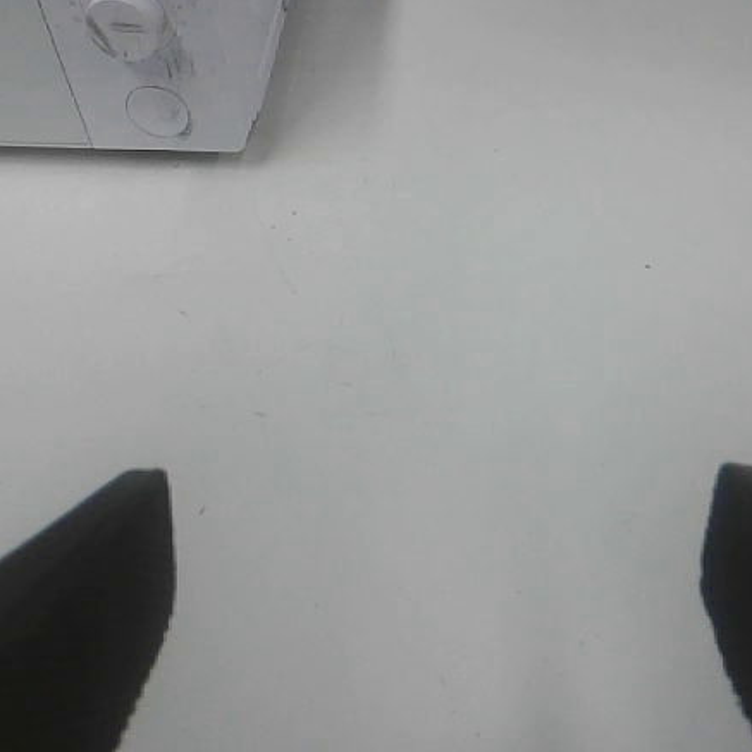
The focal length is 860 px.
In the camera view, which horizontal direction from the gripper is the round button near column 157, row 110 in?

Left

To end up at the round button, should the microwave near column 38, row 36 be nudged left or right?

Right

